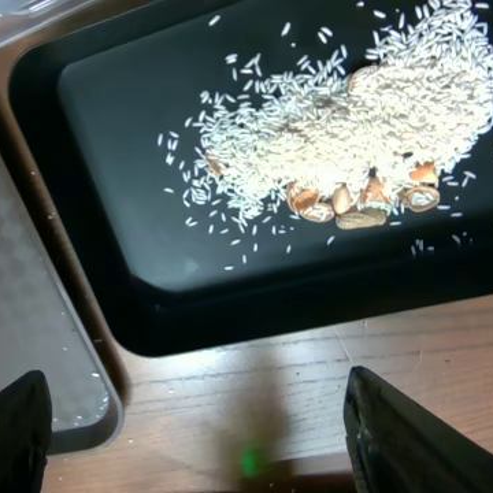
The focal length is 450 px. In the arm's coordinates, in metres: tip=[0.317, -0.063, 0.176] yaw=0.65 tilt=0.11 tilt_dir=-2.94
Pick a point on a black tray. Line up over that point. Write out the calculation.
Black tray: at (106, 84)
Where the gripper would land: (221, 187)
Offset right in the image ≈ -0.067 m
Offset up in the image ≈ 0.059 m
Image right, in the arm's axes = (cos(yaw), sin(yaw)) = (cos(0.65), sin(0.65)) = (0.796, 0.605)
Image up, in the arm's axes = (-sin(yaw), cos(yaw)) = (-0.605, 0.796)
Move = offset right × image right + offset up × image up = -0.067 × (0.796, 0.605) + 0.059 × (-0.605, 0.796) = (-0.089, 0.006) m
Goal = tip + move = (0.317, -0.063) + (-0.089, 0.006) = (0.228, -0.057) m
Length of the move = √((-0.089)² + 0.006²) = 0.089 m
Already lined up (within 0.02 m)? 0.089 ≥ 0.02, so no
